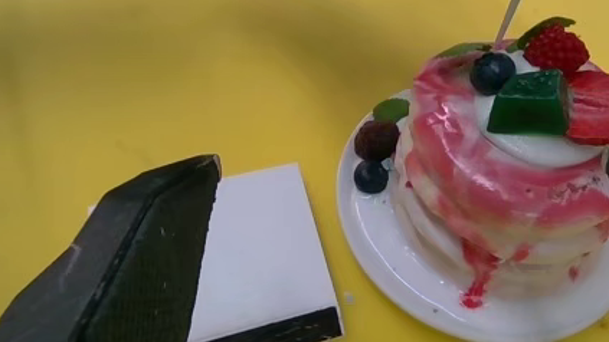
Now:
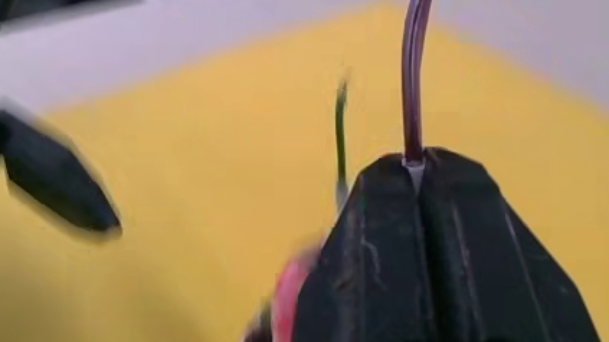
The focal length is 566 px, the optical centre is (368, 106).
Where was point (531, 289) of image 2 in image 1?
on the gripper
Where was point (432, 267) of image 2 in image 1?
on the gripper
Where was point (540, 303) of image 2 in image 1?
on the gripper
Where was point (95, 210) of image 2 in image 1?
moved
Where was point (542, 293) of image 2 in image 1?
on the gripper
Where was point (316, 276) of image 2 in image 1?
on the gripper
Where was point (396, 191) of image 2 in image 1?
on the gripper
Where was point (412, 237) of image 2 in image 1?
on the gripper
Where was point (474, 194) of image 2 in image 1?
on the gripper
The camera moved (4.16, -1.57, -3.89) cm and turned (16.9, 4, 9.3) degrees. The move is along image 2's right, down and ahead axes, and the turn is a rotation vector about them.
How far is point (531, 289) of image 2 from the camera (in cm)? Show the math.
In image 1: it moves with the camera, so can't triangulate
Depth ~ 6.4 cm
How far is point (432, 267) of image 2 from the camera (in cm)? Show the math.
In image 1: it moves with the camera, so can't triangulate
Depth ~ 7.0 cm
